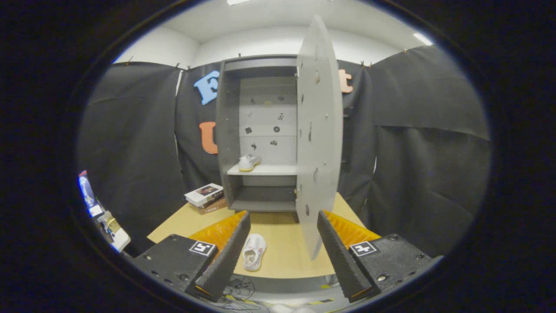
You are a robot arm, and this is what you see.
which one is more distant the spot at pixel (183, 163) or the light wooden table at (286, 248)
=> The spot at pixel (183, 163) sits farther back.
